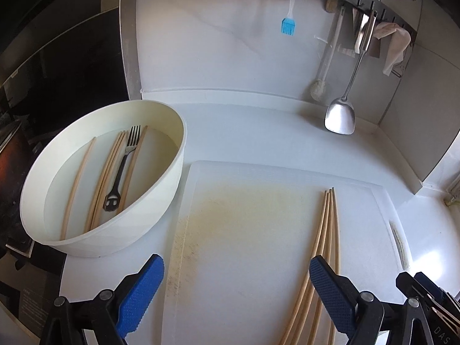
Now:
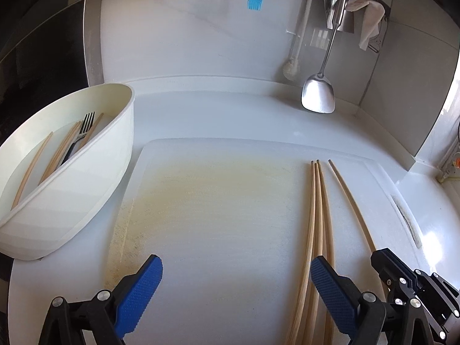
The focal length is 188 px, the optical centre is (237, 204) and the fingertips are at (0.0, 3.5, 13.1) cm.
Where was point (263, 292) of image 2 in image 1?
[277, 289]
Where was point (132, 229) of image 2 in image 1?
[188, 239]
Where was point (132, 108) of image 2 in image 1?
[185, 140]
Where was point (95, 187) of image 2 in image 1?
[158, 207]
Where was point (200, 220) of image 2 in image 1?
[239, 236]
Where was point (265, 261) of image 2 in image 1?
[280, 270]
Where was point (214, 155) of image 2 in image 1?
[250, 181]
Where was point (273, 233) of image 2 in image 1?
[288, 250]
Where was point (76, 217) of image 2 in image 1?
[141, 229]
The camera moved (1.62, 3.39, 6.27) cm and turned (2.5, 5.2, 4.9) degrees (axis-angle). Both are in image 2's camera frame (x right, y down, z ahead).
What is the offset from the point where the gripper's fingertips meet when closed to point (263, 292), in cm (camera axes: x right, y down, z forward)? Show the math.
Match in image 1: (277, 289)
Lens distortion: small
With the camera's turn undone = (277, 289) rotated by (-2.5, -5.2, -4.9) degrees = (268, 294)
Shift in x = 268 - 263 = 5 px, too small to triangulate
Depth ~ 12.0 cm
Right of the camera ~ 1.8 cm
Down from the camera ~ 6.1 cm
From the fingertips = (right, down, depth) - fingertips = (1.8, 6.1, 12.0) - (0.0, 3.5, 13.1) = (1.8, 2.6, -1.1) cm
Between the fingers? no
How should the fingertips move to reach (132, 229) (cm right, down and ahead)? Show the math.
Match in image 1: (188, 239)
Lens distortion: too large to triangulate
Depth ~ 13.7 cm
Right of the camera ~ -8.7 cm
Down from the camera ~ 2.1 cm
From the fingertips = (right, down, depth) - fingertips = (-8.7, 2.1, 13.7) - (0.0, 3.5, 13.1) = (-8.7, -1.4, 0.6) cm
Between the fingers? no
